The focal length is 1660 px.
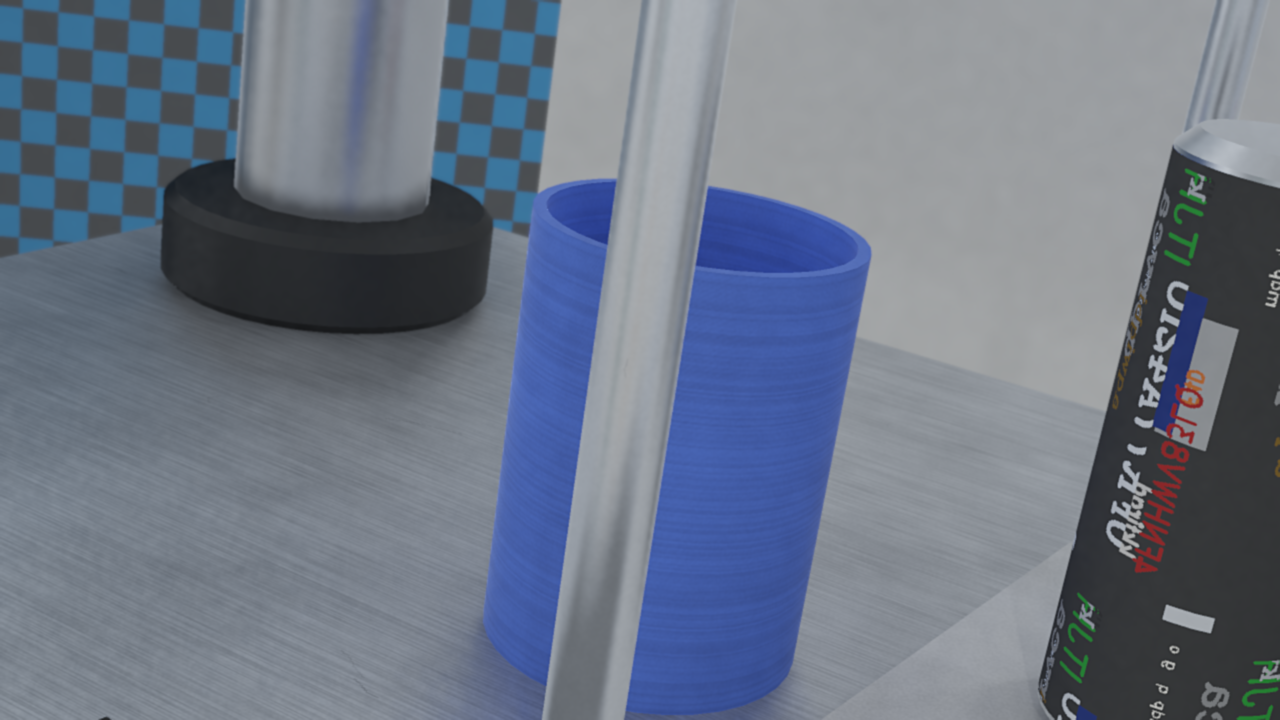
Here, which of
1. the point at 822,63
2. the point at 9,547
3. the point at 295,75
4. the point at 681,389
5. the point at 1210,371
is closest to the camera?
the point at 1210,371

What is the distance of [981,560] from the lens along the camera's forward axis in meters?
0.483

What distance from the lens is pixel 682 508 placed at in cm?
36.2

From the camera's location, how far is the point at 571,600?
0.260 m

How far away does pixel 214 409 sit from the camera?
50.9 centimetres

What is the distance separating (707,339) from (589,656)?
0.104 m

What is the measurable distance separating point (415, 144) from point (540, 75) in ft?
6.373

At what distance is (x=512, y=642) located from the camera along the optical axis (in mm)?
389

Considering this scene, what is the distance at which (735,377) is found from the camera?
35.3cm

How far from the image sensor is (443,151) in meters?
2.532

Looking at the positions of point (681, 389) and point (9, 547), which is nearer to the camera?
point (681, 389)

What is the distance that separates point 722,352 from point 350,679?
0.372ft

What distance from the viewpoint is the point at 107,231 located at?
2.499 metres

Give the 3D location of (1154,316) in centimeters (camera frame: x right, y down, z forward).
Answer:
(10.2, -0.9, 33.1)

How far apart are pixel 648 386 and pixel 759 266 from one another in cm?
17.4

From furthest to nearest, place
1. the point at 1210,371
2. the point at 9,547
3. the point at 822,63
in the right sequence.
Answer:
the point at 822,63 → the point at 9,547 → the point at 1210,371

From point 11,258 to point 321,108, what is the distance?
136 mm

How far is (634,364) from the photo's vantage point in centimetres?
24.5

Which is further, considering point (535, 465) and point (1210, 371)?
point (535, 465)

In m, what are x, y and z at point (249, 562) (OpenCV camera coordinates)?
(-0.099, 0.051, 0.420)

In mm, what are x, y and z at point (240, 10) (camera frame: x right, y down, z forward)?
(-580, -508, 2415)

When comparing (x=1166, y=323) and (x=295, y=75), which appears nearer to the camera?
(x=1166, y=323)

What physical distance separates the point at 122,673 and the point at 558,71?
613 millimetres
